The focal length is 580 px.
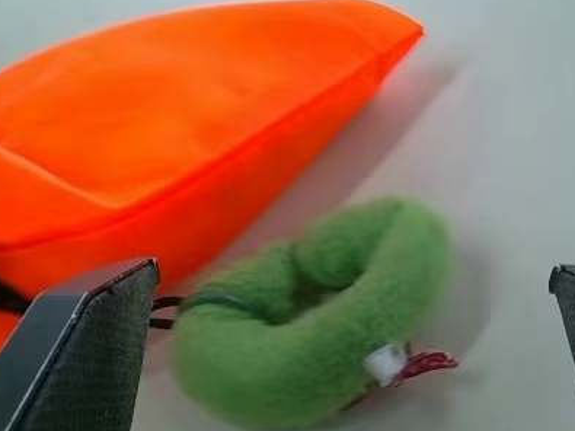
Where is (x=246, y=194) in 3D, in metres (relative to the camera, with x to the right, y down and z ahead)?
(-0.013, -0.006, 0.181)

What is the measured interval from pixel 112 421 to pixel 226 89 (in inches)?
5.34

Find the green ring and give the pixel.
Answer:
[312, 312]

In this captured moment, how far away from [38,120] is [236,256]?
0.08 meters

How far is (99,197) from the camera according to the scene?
0.16 meters

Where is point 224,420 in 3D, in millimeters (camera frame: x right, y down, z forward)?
(-15, 50, 139)

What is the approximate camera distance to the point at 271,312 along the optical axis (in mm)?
152

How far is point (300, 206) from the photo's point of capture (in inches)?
7.44

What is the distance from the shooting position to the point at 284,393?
12.9 cm

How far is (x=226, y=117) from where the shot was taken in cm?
18.3

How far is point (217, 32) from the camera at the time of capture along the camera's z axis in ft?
0.71

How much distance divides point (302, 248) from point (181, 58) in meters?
0.09

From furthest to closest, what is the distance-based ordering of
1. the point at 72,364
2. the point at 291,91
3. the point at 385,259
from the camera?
1. the point at 291,91
2. the point at 385,259
3. the point at 72,364

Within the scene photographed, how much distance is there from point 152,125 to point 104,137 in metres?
0.02

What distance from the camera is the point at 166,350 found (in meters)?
0.16

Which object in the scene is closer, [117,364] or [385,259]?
[117,364]

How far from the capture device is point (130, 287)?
0.290ft

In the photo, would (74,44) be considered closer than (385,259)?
No
